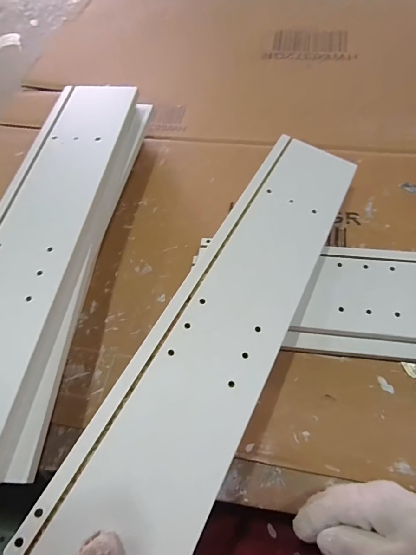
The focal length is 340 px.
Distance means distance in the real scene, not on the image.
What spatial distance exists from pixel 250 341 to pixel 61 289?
0.688 ft

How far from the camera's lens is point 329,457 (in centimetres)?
34.0

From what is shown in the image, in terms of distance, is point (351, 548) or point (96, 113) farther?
point (96, 113)

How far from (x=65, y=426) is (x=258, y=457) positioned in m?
0.223

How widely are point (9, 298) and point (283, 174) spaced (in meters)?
0.364

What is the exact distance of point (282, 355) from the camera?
398mm

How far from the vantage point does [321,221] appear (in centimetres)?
43.6

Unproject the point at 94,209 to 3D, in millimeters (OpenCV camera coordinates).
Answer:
(-141, -83, 439)

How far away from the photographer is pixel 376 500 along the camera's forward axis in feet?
0.838

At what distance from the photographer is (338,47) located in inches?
28.73

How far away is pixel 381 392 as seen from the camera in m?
0.369

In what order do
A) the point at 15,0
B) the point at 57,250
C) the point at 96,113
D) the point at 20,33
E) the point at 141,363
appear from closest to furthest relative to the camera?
the point at 141,363 < the point at 57,250 < the point at 96,113 < the point at 20,33 < the point at 15,0

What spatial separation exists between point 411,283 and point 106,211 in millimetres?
402

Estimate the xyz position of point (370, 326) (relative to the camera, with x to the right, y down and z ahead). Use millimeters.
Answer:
(190, 58, 388)

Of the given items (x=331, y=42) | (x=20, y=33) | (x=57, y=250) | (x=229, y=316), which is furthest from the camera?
(x=20, y=33)

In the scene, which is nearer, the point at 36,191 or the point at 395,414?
the point at 395,414

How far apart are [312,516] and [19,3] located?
1.278m

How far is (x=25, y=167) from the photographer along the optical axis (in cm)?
48.0

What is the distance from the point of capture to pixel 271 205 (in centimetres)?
44.1

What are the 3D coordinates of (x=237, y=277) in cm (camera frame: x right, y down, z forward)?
(3.4, 0.1, 37.9)

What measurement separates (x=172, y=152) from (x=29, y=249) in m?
0.312

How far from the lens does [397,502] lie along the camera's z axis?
25.0cm

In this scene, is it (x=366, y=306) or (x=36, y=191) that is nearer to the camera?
(x=366, y=306)
